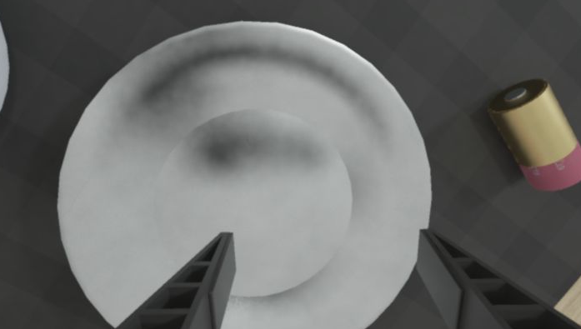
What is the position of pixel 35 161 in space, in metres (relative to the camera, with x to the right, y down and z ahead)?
(-0.138, -0.002, 0.202)

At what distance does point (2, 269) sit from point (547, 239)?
13.81 inches

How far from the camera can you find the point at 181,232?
0.719 ft

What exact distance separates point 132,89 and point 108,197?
0.060 meters

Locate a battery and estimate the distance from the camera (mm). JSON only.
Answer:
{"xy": [538, 135], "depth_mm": 210}

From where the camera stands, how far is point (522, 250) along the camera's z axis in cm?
26.4

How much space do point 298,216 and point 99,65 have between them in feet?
0.455

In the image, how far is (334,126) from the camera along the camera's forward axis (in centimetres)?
21.5

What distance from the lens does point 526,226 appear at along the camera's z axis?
26.0cm

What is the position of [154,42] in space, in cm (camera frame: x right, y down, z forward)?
(-7.2, -6.5, 19.7)

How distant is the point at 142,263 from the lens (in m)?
0.214

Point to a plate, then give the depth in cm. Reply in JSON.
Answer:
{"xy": [255, 172], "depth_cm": 21.8}

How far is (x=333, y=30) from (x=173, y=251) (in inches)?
6.23

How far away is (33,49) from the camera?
0.190 m

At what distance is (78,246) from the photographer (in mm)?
198

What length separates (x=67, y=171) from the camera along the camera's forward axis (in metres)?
0.188
